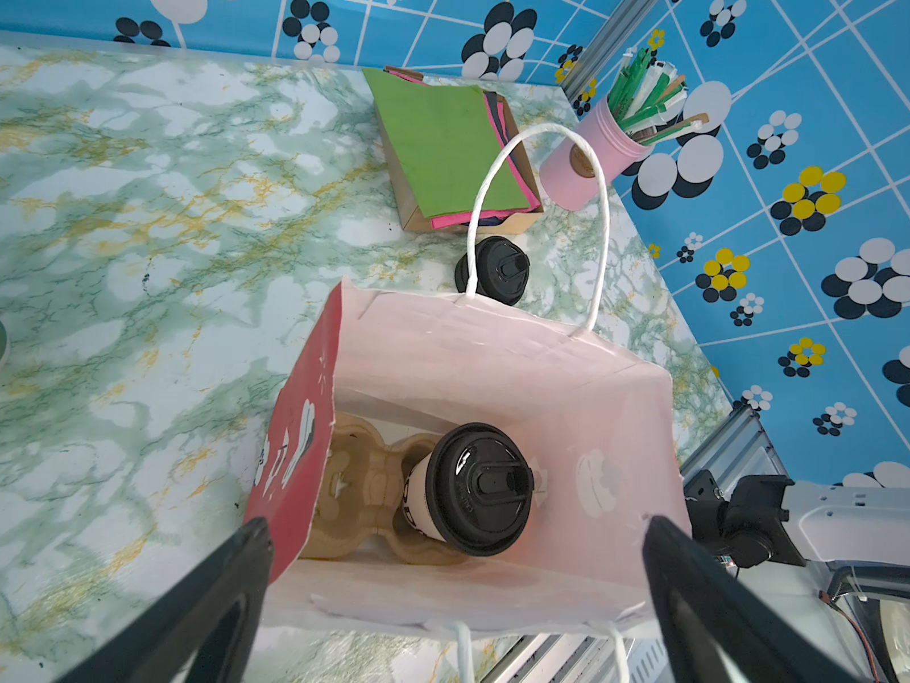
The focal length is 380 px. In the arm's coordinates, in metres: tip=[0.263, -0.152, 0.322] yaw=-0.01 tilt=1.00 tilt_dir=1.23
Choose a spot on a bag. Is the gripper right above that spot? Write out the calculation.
Bag: at (426, 361)
Going straight down, the gripper lands at: (295, 522)
Gap right in the picture ≈ 0.050 m
Gap up in the picture ≈ 0.095 m
Picture right, in the arm's axes = (cos(yaw), sin(yaw)) = (cos(-0.01), sin(-0.01)) = (1.000, -0.010)
Picture up, in the arm's axes = (-sin(yaw), cos(yaw)) = (0.010, 1.000)
Move = gap right × picture right + gap up × picture up = 0.050 × (1.000, -0.010) + 0.095 × (0.010, 1.000) = (0.051, 0.095) m
Goal = tip + move = (0.263, -0.152) + (0.051, 0.095) = (0.314, -0.057) m
Distance to move = √(0.051² + 0.095²) = 0.108 m
Lined up (within 0.02 m)? 0.108 ≥ 0.02, so no
